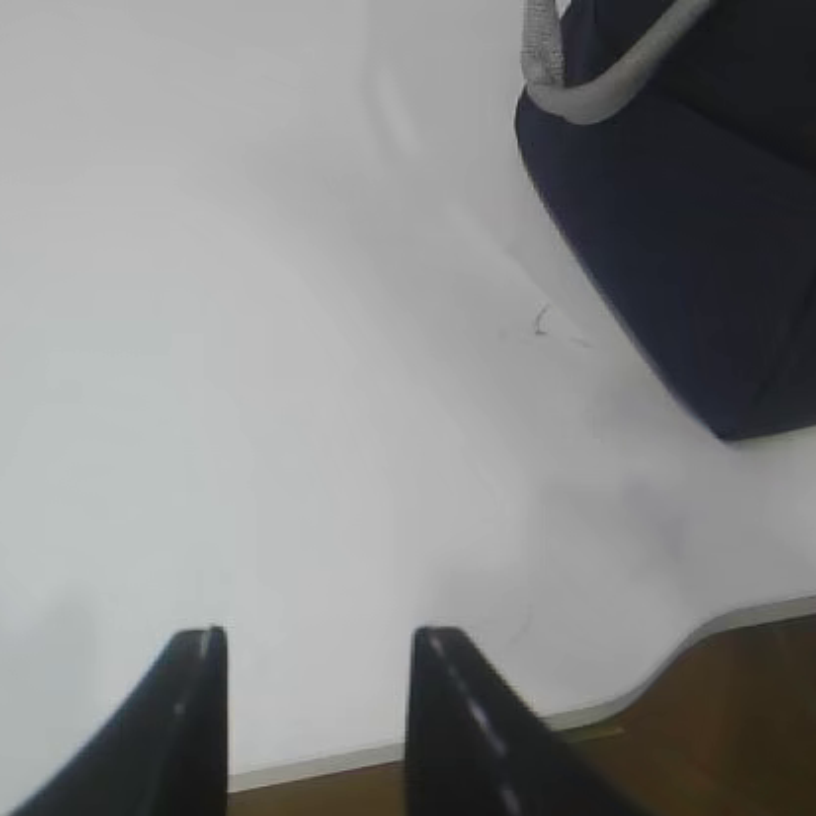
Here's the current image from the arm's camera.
Q1. gap between jaw tips and the bag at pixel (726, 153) (centimetres)? No need to be exact.
A1. Approx. 28 centimetres

Q2. How much farther forward along the tool axis is the grey handle than the fingertips (centimetres)? No need to be exact.
A2. Approx. 27 centimetres

Q3. Work out how far left or right the grey handle is from the claw. Give it in centimetres. No need to be exact.
A3. Right by 10 centimetres

Q4. Need the vertical delta between the gripper's pointing axis and the grey handle in gripper coordinates. Give it in centimetres. No need to be exact.
A4. Up by 6 centimetres

